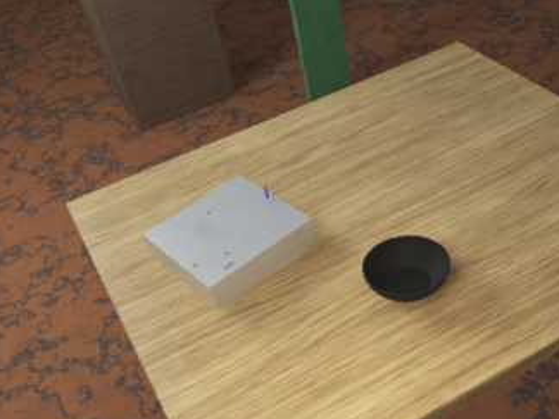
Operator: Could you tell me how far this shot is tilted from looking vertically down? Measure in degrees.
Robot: about 53°
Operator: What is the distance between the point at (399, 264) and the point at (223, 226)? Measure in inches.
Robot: about 11.1 inches
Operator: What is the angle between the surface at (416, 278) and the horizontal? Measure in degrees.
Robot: about 1°
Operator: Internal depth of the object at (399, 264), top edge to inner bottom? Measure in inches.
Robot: about 1.5 inches
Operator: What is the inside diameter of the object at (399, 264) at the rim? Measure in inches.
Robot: about 4.7 inches
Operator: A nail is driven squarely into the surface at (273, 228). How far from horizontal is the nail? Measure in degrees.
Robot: about 90°
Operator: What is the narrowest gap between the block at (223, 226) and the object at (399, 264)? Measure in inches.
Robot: about 4.6 inches
